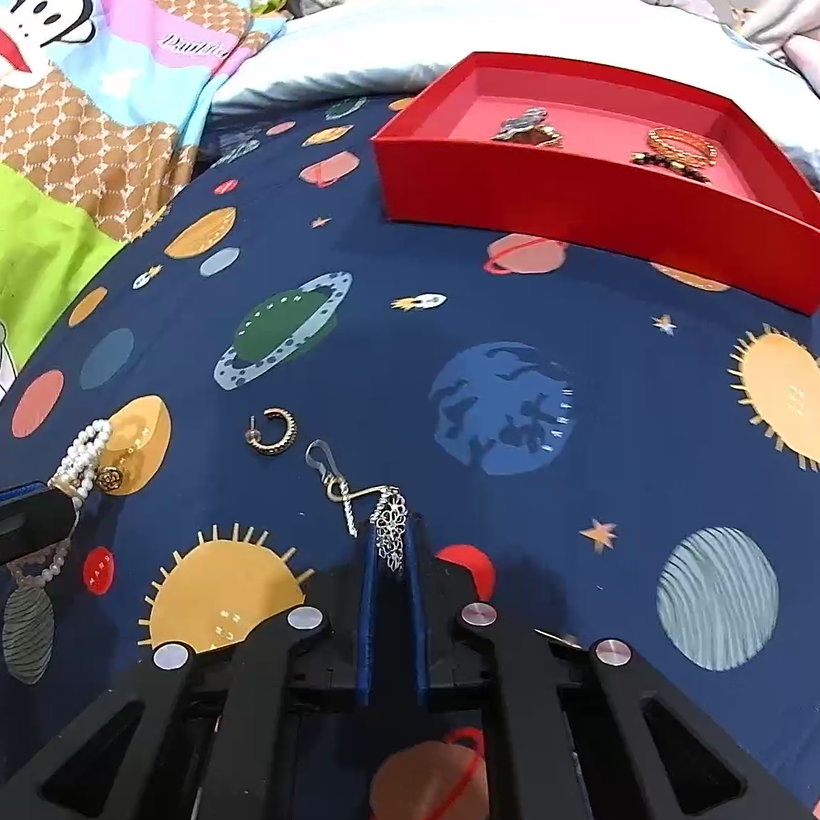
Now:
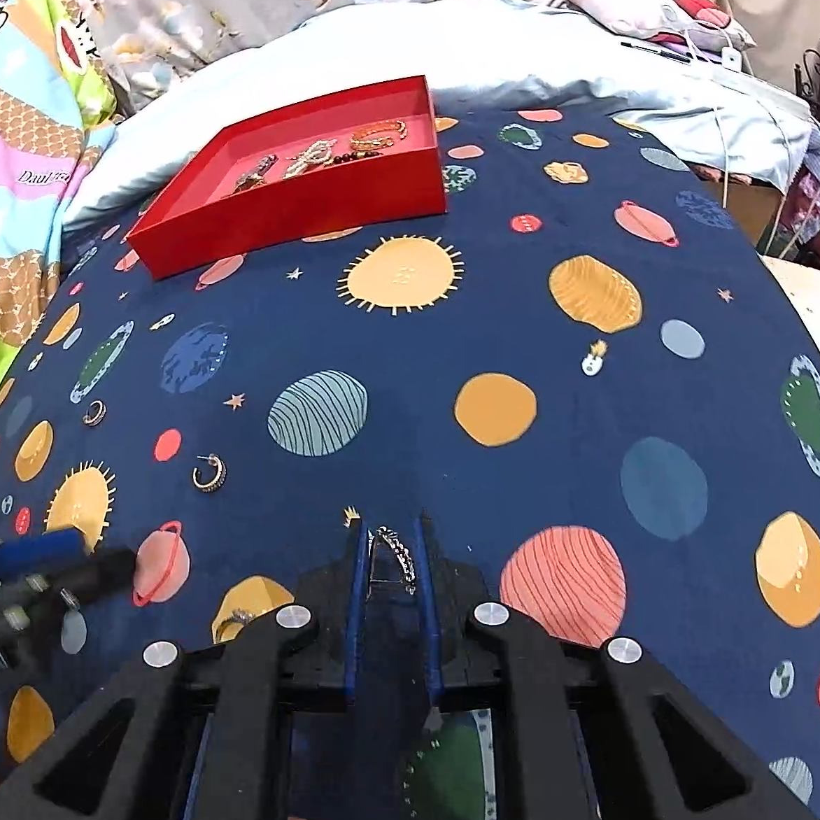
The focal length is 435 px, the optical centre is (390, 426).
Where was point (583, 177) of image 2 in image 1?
out of view
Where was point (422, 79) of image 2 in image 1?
[728, 103]
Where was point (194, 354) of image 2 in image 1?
[506, 400]
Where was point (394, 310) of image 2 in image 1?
[800, 459]
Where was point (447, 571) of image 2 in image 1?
on the gripper
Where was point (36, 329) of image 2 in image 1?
[151, 225]
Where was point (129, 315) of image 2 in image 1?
[338, 259]
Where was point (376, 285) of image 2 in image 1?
[773, 403]
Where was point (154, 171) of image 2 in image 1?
[361, 72]
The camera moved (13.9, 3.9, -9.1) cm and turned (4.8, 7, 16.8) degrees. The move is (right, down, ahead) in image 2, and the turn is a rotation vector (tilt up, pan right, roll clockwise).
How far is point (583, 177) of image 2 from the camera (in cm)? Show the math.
Same point in image 1: out of view, so can't triangulate
Estimated depth ~ 26.6 cm
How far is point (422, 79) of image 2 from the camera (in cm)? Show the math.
Same point in image 1: (728, 103)
Lens distortion: too large to triangulate
Estimated depth ~ 34.5 cm
